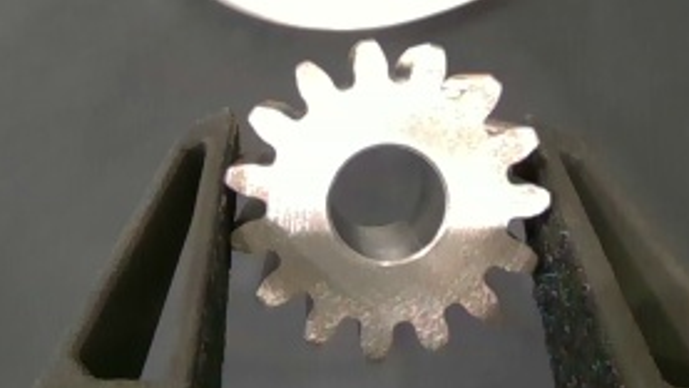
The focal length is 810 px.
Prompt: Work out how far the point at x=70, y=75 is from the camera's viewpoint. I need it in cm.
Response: 22.5 cm.

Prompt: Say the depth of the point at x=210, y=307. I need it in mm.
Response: 89 mm.

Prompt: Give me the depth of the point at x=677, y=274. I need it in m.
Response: 0.092 m.

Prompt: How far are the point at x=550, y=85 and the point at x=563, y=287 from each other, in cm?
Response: 13.8 cm.

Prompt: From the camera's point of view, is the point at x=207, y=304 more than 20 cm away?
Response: No.

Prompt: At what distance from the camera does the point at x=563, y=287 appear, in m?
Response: 0.099 m.

